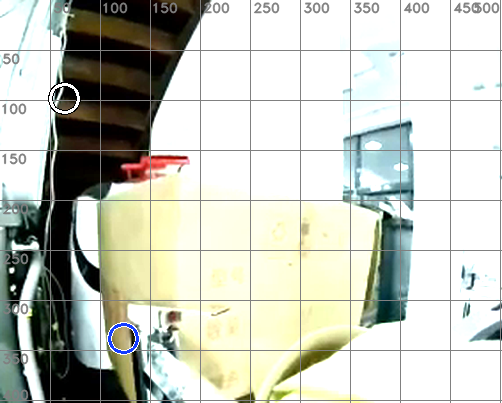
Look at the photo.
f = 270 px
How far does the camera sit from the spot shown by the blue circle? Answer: 45.6cm
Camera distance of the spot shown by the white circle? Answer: 155.7cm
